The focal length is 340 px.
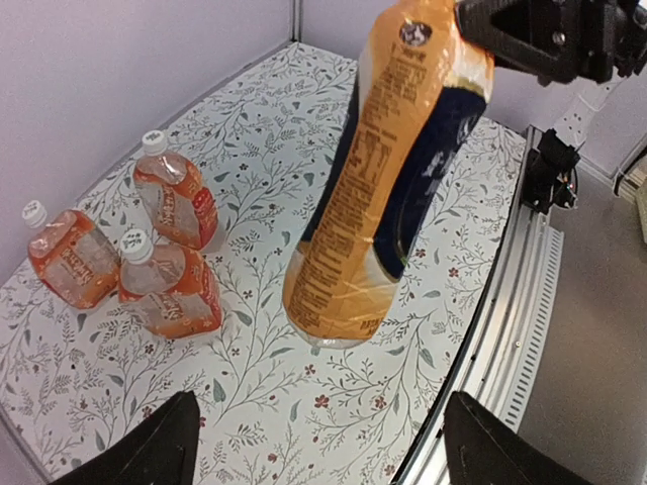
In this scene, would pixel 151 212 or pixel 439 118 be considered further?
pixel 151 212

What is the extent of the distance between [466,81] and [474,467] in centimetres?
13.7

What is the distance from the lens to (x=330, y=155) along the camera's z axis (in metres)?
0.649

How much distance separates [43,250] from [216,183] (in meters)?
0.325

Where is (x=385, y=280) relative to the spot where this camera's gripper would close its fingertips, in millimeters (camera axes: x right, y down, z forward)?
(32, -31, 72)

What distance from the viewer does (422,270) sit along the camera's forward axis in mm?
525

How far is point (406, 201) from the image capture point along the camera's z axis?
0.146 m

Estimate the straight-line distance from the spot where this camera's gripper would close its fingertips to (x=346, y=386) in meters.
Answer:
0.362

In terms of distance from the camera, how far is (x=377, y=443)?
15.12 inches

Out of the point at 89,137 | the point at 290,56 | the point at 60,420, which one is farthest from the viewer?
the point at 290,56

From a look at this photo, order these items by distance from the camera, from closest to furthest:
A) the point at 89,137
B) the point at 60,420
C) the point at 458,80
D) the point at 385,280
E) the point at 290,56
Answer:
1. the point at 458,80
2. the point at 385,280
3. the point at 60,420
4. the point at 89,137
5. the point at 290,56

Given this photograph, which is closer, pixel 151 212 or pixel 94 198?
pixel 151 212

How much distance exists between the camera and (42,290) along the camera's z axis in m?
0.458

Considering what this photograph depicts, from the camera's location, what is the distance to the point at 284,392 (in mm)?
416

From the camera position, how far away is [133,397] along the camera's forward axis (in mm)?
391

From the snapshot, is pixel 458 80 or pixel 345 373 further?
pixel 345 373

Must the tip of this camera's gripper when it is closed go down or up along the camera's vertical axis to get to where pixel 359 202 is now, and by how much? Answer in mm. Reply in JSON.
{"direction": "up", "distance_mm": 67}

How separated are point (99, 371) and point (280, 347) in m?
0.273

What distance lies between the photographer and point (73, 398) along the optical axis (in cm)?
37.5

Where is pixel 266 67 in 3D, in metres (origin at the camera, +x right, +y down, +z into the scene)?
(-0.142, -0.450, 0.825)

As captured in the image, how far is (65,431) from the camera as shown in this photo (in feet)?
1.136

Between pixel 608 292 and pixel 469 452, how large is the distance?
0.690m

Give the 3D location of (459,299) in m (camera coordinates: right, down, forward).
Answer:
(0.216, 0.095, 0.500)

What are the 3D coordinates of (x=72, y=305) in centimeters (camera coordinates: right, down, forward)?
(-36.5, 10.0, 41.1)

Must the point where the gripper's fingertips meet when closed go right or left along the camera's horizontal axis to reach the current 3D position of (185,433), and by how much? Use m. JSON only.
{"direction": "left", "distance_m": 0.039}

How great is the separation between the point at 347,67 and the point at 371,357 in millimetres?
734

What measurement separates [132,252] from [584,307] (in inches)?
27.64
